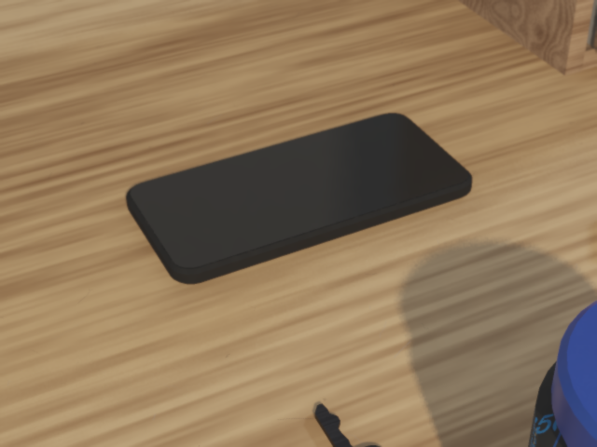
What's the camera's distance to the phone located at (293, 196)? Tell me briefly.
460 millimeters.
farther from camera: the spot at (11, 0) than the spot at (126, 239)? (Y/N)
Y
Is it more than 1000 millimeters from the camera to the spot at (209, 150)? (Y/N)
N
